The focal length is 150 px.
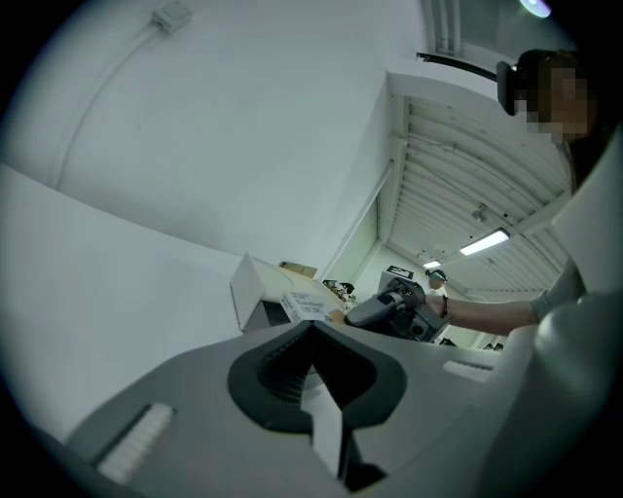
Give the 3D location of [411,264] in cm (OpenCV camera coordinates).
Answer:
(339.5, 56.1, 441.1)

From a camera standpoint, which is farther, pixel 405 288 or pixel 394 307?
pixel 405 288

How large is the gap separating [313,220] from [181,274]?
0.88m

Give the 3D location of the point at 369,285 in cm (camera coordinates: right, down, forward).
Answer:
(195.1, 127.6, 465.7)

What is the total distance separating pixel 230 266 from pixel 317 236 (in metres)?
0.88

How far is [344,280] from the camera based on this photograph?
4.12 meters

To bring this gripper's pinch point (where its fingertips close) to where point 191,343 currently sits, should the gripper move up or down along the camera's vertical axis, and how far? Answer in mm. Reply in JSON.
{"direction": "down", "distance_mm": 64}

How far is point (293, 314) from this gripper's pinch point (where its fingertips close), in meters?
0.07

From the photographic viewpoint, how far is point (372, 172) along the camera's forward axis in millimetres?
1395

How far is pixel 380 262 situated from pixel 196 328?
524.9cm

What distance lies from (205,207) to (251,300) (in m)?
0.42

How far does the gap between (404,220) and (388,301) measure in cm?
372.5

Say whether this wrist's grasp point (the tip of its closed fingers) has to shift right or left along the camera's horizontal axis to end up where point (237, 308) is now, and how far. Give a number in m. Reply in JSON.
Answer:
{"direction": "left", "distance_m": 0.137}

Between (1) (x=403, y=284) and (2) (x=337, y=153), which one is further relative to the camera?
(2) (x=337, y=153)

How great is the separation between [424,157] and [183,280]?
240.9 centimetres

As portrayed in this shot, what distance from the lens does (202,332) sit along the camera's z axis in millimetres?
155

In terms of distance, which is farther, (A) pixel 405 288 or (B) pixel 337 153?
(B) pixel 337 153

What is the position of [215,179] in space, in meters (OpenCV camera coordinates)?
(-0.324, -0.231, 0.418)

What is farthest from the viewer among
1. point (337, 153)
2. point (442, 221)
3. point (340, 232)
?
point (442, 221)

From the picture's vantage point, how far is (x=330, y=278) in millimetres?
3013

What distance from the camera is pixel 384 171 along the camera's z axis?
1664mm

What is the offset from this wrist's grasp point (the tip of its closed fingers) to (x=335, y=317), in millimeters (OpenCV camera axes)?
(24, 42, 76)

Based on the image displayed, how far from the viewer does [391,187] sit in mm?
2145

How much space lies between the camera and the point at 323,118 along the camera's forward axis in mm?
591

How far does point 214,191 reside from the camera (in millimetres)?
436

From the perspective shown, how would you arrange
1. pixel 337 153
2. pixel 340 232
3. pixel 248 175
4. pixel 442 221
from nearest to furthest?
pixel 248 175
pixel 337 153
pixel 340 232
pixel 442 221

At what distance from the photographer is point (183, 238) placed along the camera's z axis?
1.379 ft
